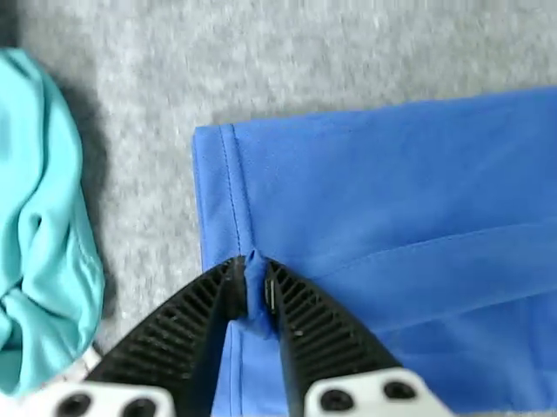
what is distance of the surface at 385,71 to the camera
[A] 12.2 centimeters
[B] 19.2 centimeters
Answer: B
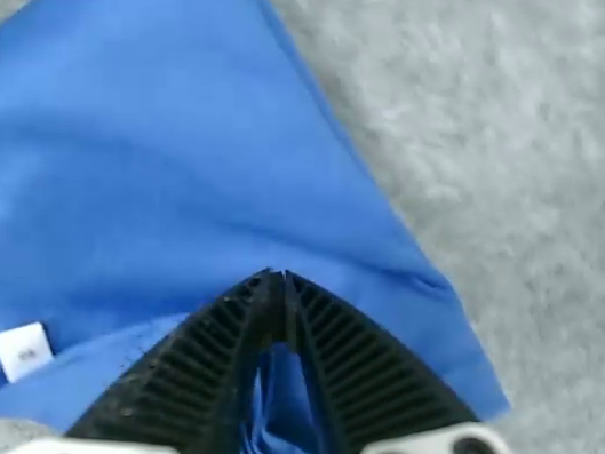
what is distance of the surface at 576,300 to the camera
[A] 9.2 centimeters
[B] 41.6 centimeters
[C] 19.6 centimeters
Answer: C
